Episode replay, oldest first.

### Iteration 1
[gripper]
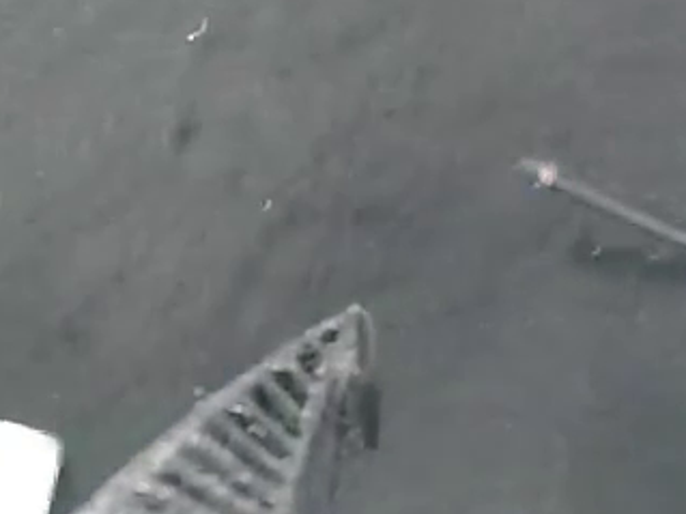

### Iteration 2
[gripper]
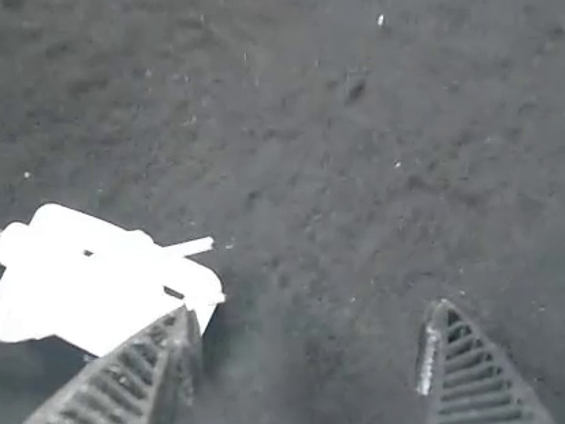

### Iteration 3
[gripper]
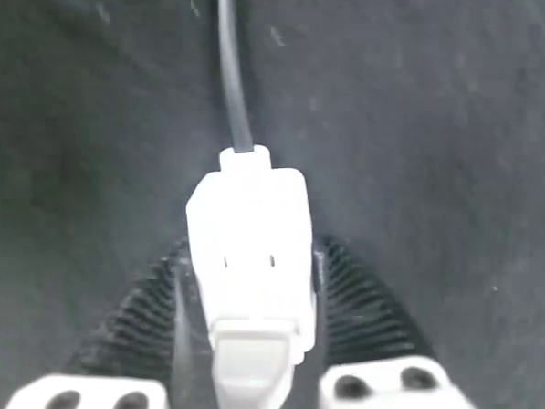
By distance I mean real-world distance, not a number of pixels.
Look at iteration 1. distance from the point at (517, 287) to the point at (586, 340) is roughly 2 cm
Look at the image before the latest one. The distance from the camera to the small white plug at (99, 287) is 15 cm.
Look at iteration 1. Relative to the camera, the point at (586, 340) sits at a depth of 20 cm.
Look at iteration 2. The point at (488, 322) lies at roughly 17 cm from the camera.
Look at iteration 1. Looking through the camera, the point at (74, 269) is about 21 cm away.
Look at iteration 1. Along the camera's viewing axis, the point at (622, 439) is 19 cm out.
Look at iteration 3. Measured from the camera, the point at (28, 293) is 13 cm away.
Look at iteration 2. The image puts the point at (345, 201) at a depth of 17 cm.
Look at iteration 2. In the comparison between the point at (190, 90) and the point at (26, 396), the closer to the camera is the point at (26, 396).
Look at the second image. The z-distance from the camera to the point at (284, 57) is 18 cm.
